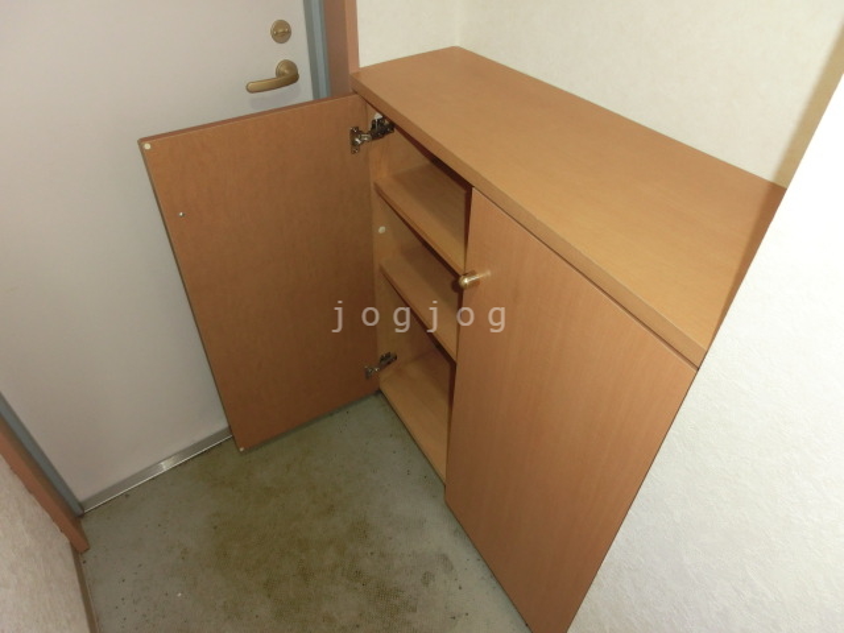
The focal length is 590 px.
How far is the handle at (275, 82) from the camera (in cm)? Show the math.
Endpoints: (250, 93), (295, 63)
Actual span ~ 11.1 cm
Span in the image = sqrt((295 - 250)**2 + (93 - 63)**2) = 54 px
Depth = focal length * actual span / span in the image = 590 * 11.1 / 54 = 121.3 cm
